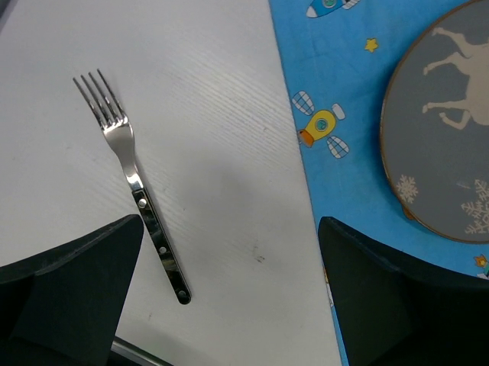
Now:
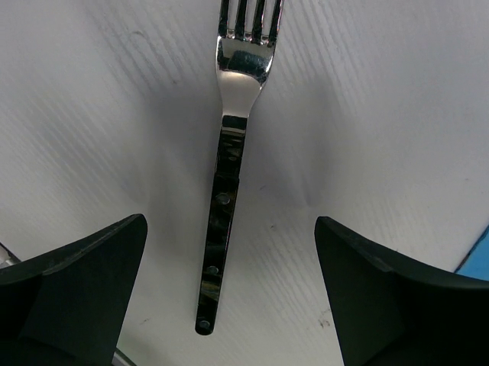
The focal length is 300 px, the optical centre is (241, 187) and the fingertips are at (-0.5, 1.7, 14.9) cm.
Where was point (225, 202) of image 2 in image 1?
[144, 204]
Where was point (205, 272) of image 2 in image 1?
[160, 254]
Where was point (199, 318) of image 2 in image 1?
[176, 290]
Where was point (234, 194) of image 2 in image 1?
[147, 198]
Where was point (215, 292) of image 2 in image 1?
[174, 264]
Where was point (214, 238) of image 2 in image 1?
[151, 228]
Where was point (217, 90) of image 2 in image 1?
[116, 162]
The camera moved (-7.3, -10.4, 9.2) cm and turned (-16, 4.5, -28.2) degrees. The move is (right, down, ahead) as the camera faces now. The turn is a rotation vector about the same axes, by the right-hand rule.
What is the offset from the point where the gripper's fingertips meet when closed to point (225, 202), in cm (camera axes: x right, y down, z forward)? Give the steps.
Same point in image 1: (144, 204)
Lens distortion: small
Corrected for the turn = (144, 204) rotated by (16, -4.5, 28.2) degrees = (138, 63)
Disparity in y = 63 - 202 = -139 px
Pixels from centre = 63 - 187 = -124 px
Depth = (focal length * move down - pixels from centre * move ahead) / disparity = (300 * (-10.4) - (-124) * 9.2) / (-139) = (-3120 - (-1140.8)) / (-139) = -1979.2 / (-139) = 14.2 cm
Right of the camera = (x - centre x) * depth / focal length = (225 - 241) * 14.2 / 300 = -0.8 cm
Down from the camera = (y - centre y) * depth / focal length = (202 - 187) * 14.2 / 300 = 0.7 cm
From the fingertips = (right, down, depth) - fingertips = (-0.8, 0.7, 14.2) - (-0.5, 1.7, 14.9) = (-0.3, -1.0, -0.7) cm
Between the fingers? maybe
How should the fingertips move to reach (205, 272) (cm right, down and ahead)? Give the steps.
Same point in image 1: (160, 254)
Lens distortion: small
Corrected for the turn = (160, 254) rotated by (16, -4.5, 28.2) degrees = (133, 120)
Disparity in y = 120 - 272 = -152 px
Pixels from centre = 120 - 187 = -67 px
Depth = (focal length * move down - pixels from centre * move ahead) / disparity = (300 * (-10.4) - (-67) * 9.2) / (-152) = (-3120 - (-616.4)) / (-152) = -2503.6 / (-152) = 16.5 cm
Right of the camera = (x - centre x) * depth / focal length = (205 - 241) * 16.5 / 300 = -2.0 cm
Down from the camera = (y - centre y) * depth / focal length = (272 - 187) * 16.5 / 300 = 4.7 cm
From the fingertips = (right, down, depth) - fingertips = (-2.0, 4.7, 16.5) - (-0.5, 1.7, 14.9) = (-1.5, 3.0, 1.6) cm
Between the fingers? no
